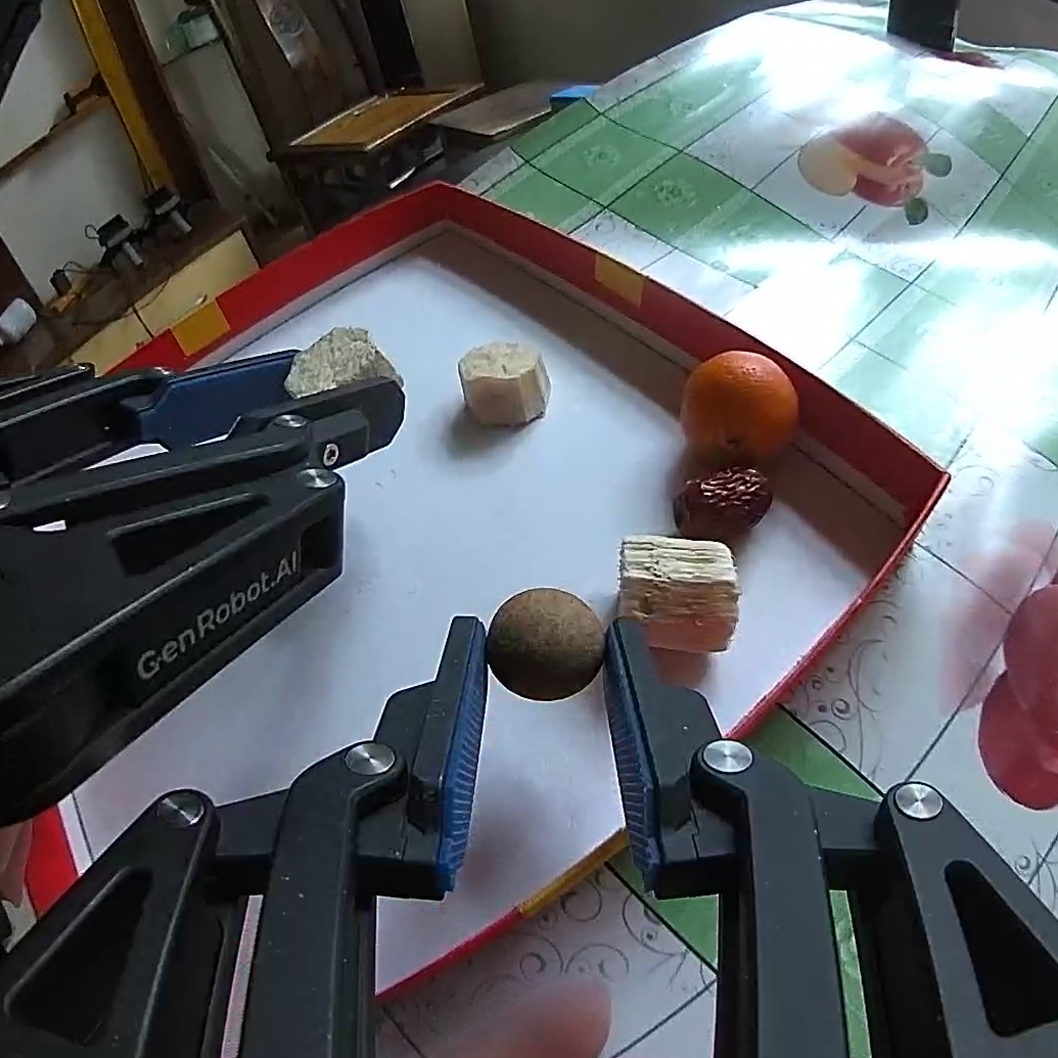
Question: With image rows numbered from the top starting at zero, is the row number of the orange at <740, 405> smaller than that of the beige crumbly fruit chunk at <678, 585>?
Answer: Yes

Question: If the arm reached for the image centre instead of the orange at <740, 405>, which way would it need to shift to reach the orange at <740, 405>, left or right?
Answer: Right

